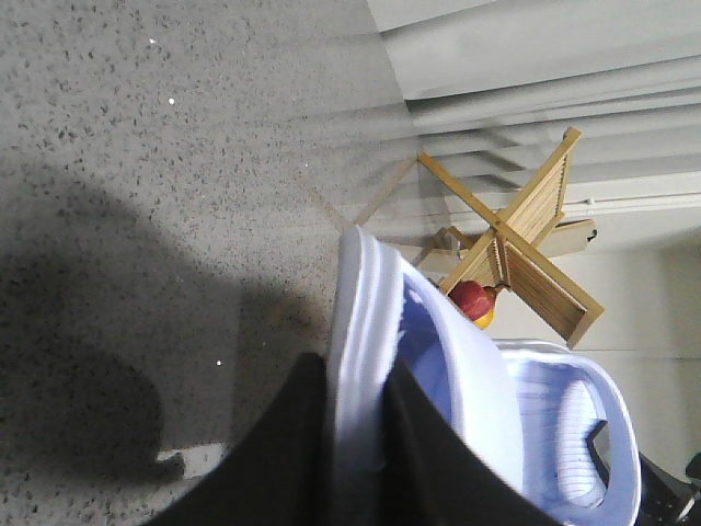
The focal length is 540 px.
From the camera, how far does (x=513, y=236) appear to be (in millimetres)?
910

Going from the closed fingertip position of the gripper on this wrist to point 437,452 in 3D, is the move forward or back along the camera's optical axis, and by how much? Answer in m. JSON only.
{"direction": "back", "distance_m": 0.038}

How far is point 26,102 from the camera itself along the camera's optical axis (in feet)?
0.59

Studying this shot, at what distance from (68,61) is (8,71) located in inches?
1.10

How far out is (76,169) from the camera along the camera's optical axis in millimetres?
200

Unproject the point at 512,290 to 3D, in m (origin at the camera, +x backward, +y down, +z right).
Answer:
(-1.203, 0.110, 0.357)

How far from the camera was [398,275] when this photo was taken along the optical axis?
4.35 inches

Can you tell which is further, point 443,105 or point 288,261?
point 443,105

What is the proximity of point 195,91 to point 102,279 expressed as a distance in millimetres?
118

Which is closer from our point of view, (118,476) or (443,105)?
(118,476)

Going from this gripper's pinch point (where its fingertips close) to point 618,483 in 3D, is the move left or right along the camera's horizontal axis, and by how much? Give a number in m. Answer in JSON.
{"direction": "right", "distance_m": 0.159}

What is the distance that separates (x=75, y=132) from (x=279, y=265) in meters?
0.19

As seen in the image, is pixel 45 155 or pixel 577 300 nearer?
pixel 45 155

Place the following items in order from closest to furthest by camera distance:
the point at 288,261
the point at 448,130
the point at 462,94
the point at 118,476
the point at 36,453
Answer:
the point at 36,453
the point at 118,476
the point at 288,261
the point at 462,94
the point at 448,130

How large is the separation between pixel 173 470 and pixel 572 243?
168.7 centimetres

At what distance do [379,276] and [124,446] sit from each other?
0.16 m

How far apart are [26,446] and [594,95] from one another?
95.4 centimetres

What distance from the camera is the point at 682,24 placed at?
0.72m

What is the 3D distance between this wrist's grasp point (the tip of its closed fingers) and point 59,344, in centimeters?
12.3

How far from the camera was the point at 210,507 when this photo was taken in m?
0.06

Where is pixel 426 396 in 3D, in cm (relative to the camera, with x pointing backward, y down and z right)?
(-9.6, 2.7, 1.3)

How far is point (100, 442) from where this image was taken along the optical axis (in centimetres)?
20.3

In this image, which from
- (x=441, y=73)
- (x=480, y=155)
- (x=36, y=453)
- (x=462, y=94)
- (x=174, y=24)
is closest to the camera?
(x=36, y=453)

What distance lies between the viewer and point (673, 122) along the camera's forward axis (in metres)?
1.02

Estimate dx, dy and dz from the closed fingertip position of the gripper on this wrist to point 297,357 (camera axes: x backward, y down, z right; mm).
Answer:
(-275, 51, -39)

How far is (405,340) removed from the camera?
0.17 meters

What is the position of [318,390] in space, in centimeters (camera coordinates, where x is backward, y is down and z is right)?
(-9.6, 2.7, -0.6)
